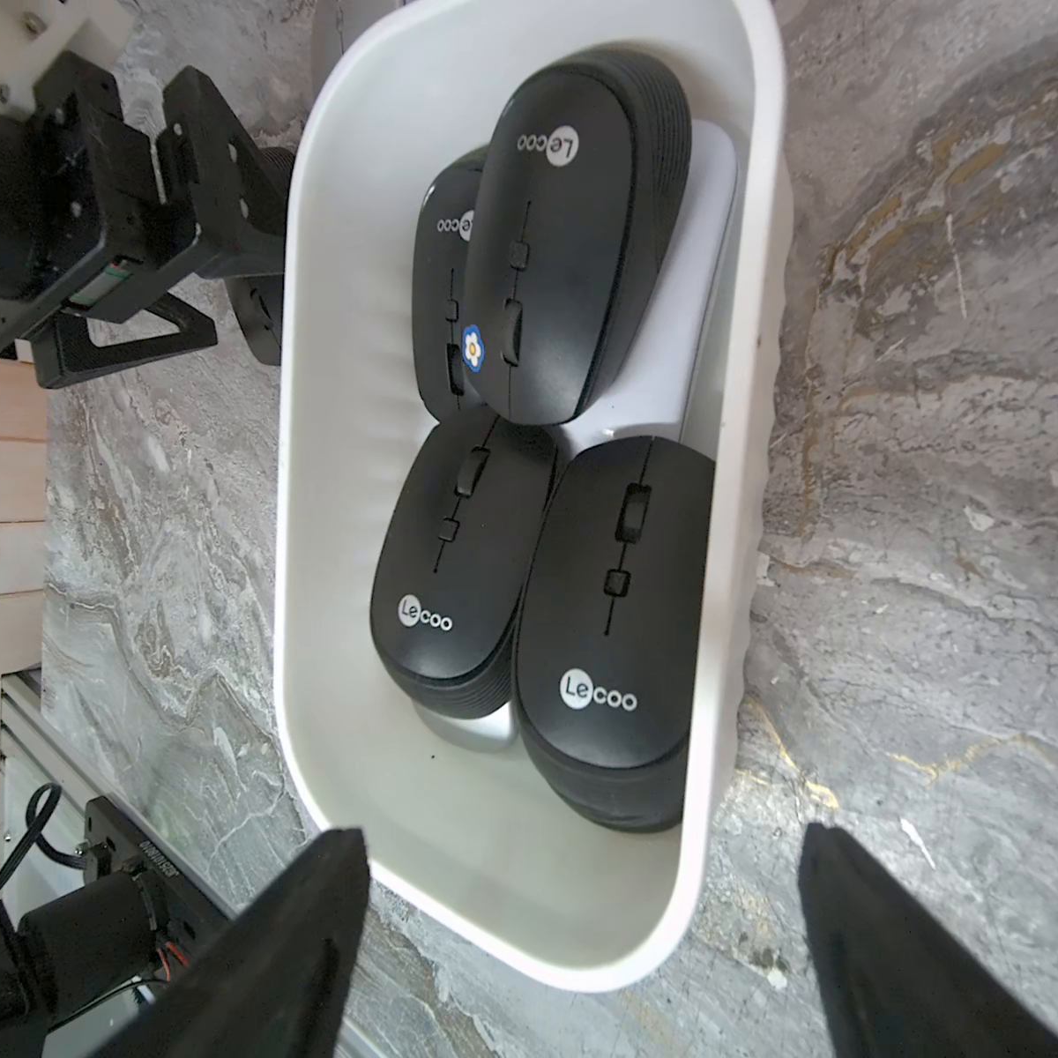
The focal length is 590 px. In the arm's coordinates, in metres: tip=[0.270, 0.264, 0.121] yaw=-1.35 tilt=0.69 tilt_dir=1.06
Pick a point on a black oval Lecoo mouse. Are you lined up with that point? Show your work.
Black oval Lecoo mouse: pixel (477, 487)
Where the gripper would land if it went straight down: (691, 763)
Offset right in the picture ≈ -0.078 m
Offset up in the picture ≈ 0.059 m
Picture right, in the arm's axes = (cos(yaw), sin(yaw)) = (cos(-1.35), sin(-1.35)) = (0.219, -0.976)
Picture up, in the arm's axes = (-sin(yaw), cos(yaw)) = (0.976, 0.219)
Move = offset right × picture right + offset up × picture up = -0.078 × (0.219, -0.976) + 0.059 × (0.976, 0.219) = (0.041, 0.089) m
Target = tip + move = (0.270, 0.264) + (0.041, 0.089) = (0.311, 0.353) m
Length of the move = √(0.041² + 0.089²) = 0.098 m
Lined up (within 0.02 m)? 0.098 ≥ 0.02, so no
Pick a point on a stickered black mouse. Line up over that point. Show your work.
Stickered black mouse: pixel (448, 204)
Where the gripper would land if it went straight down: (691, 763)
Offset right in the picture ≈ -0.102 m
Offset up in the picture ≈ 0.149 m
Picture right, in the arm's axes = (cos(yaw), sin(yaw)) = (cos(-1.35), sin(-1.35)) = (0.219, -0.976)
Picture up, in the arm's axes = (-sin(yaw), cos(yaw)) = (0.976, 0.219)
Move = offset right × picture right + offset up × picture up = -0.102 × (0.219, -0.976) + 0.149 × (0.976, 0.219) = (0.123, 0.132) m
Target = tip + move = (0.270, 0.264) + (0.123, 0.132) = (0.393, 0.396) m
Length of the move = √(0.123² + 0.132²) = 0.180 m
Lined up before the move (within 0.02 m)? 0.180 ≥ 0.02, so no
